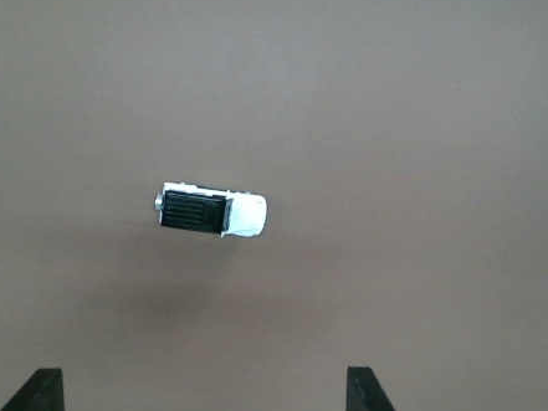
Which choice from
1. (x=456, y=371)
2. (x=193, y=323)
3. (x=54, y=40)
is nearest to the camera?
(x=54, y=40)

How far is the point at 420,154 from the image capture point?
0.616 meters

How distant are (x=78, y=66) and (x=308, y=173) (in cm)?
30.7

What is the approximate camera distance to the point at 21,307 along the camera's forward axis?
0.585 meters

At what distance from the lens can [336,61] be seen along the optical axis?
1.931 ft

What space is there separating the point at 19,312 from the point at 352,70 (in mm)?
514

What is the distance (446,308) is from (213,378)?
318 mm

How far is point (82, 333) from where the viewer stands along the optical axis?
598 millimetres

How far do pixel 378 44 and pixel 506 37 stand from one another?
0.160 meters

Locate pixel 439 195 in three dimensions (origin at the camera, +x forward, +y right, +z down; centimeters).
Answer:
(62.7, 20.8, -1.3)

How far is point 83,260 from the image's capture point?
58.6 cm

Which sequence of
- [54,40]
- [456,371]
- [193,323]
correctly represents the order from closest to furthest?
[54,40] < [193,323] < [456,371]

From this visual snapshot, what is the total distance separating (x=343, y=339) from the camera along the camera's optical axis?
63.9 centimetres

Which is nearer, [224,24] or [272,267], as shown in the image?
[224,24]

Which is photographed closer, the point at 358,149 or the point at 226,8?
the point at 226,8

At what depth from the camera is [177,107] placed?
22.62 inches

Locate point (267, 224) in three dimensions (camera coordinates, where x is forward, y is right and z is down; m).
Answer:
(0.607, -0.009, 0.023)

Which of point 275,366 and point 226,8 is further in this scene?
point 275,366

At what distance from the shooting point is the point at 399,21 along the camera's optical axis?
23.25 inches

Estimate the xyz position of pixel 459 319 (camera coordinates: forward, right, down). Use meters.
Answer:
(0.653, 0.242, 0.150)

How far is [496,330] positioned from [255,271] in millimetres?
331

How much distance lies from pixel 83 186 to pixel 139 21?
210 millimetres

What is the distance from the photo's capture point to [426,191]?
2.048 feet
